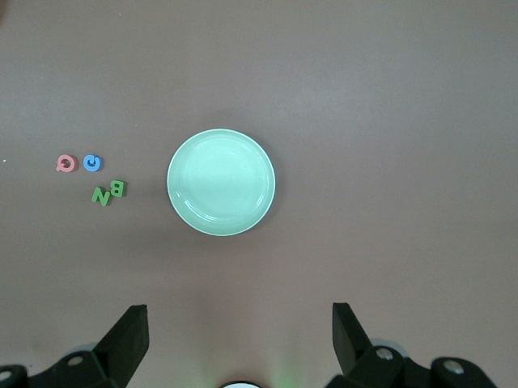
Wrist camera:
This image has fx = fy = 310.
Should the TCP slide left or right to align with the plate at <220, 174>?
left
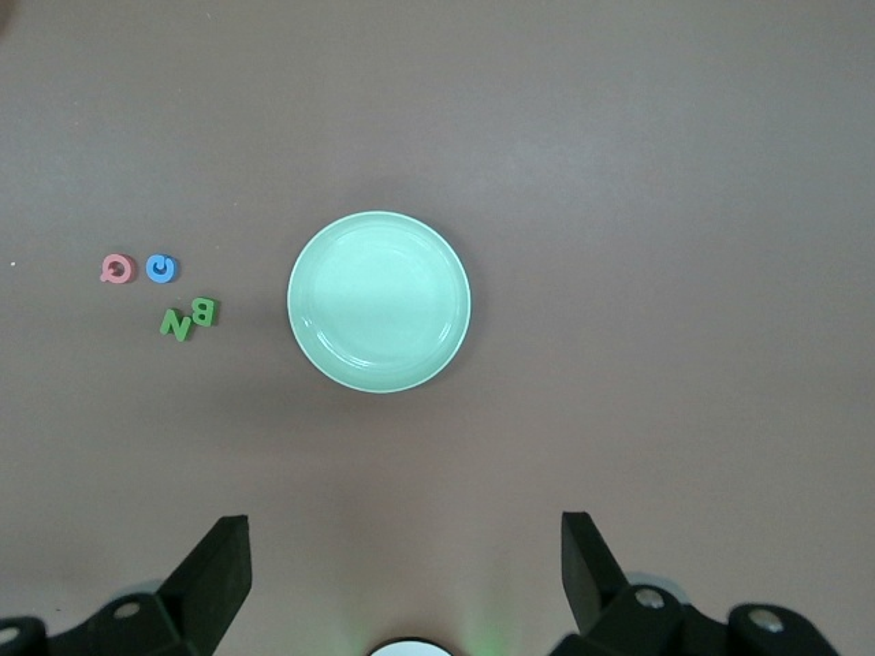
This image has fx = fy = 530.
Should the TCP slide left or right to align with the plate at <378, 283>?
left
